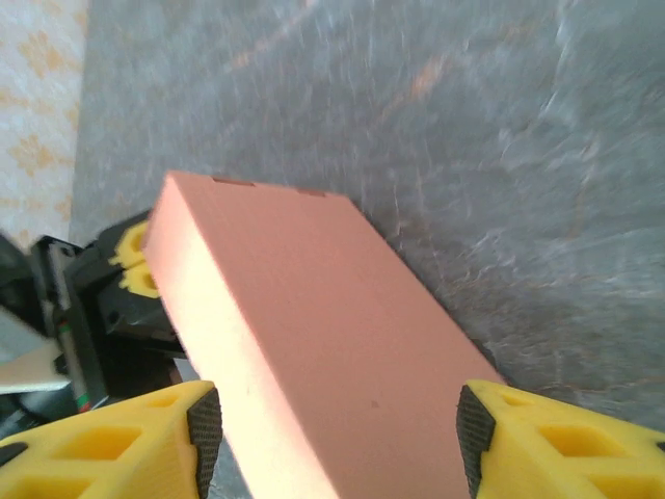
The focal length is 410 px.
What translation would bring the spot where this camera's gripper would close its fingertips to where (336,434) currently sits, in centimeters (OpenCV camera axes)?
(-0.1, 1.2, 0.7)

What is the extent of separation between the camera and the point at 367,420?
10.8 cm

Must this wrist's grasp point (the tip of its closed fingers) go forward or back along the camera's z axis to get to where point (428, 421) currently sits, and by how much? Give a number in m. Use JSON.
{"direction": "forward", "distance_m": 0.026}

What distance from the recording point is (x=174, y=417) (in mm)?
72

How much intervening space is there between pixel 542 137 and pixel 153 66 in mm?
386

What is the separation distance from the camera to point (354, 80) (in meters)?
0.231

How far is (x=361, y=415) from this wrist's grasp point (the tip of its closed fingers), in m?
0.020

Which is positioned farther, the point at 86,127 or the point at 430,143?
the point at 86,127

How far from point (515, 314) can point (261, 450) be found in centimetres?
11.6

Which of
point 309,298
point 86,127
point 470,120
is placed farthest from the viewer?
point 86,127

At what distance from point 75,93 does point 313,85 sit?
0.537m

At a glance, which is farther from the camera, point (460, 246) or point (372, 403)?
point (460, 246)

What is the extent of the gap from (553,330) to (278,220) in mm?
117

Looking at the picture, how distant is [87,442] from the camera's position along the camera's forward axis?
6.9cm

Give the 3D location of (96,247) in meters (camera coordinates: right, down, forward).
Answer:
(-0.109, 0.001, 0.182)

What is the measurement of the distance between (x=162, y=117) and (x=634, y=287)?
1.284 feet

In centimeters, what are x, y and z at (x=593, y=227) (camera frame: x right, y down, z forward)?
(9.7, -0.7, 15.1)

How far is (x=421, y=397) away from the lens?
0.126 metres

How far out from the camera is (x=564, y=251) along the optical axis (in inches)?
6.20

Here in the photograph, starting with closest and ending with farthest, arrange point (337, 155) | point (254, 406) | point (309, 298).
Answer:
1. point (254, 406)
2. point (309, 298)
3. point (337, 155)

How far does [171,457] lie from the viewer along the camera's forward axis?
6.9 cm

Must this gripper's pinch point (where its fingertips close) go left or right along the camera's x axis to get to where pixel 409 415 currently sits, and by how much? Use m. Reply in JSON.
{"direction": "right", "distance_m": 0.021}

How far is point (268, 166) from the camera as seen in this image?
279mm

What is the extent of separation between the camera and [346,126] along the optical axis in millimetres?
233

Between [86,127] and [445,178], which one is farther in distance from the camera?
[86,127]

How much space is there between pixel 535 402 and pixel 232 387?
0.081 m

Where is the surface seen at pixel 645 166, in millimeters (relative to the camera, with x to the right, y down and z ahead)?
(109, -28, 141)
